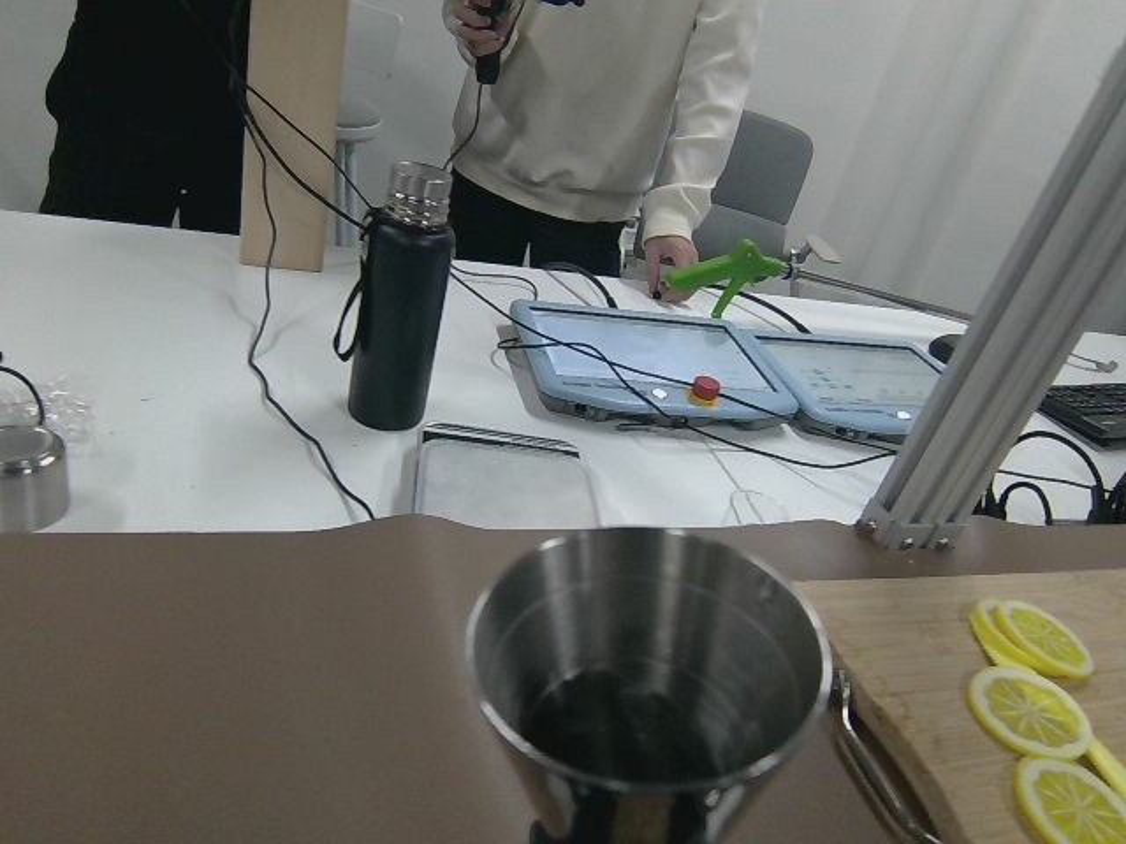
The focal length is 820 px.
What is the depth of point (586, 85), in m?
1.204
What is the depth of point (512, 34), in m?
1.138
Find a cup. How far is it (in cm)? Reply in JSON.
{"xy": [651, 669], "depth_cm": 19.1}
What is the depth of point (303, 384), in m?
0.768
